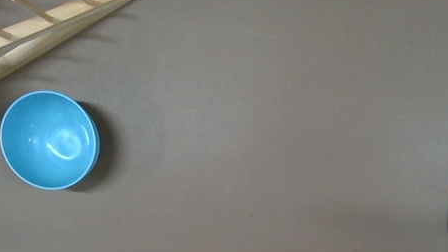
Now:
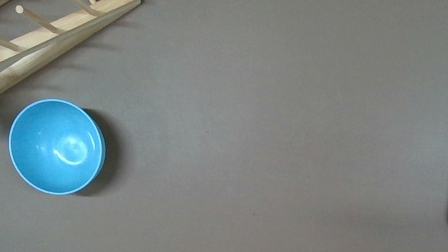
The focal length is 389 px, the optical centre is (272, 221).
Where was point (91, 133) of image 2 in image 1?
[85, 127]
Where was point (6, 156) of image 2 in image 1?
out of view
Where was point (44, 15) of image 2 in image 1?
[39, 3]
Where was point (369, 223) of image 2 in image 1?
[369, 228]
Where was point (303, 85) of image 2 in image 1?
[305, 84]
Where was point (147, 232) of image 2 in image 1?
[141, 230]
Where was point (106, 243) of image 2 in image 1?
[98, 240]
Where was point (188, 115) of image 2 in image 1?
[186, 112]
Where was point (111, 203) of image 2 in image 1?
[104, 200]
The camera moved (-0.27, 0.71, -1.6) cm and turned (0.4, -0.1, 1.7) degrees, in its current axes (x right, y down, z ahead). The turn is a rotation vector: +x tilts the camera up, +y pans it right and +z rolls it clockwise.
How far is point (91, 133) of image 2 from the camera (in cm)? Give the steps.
Match in image 1: (85, 127)
Lens distortion: small
With the camera's turn undone = (85, 127) rotated by (-0.4, 0.1, -1.7) degrees = (83, 136)
Parallax in x = 83 − 91 = -8 px, too small to triangulate
Depth ≈ 57.7 cm
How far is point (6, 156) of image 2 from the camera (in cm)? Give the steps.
Match in image 1: out of view, so can't triangulate
Depth ≈ 60.4 cm
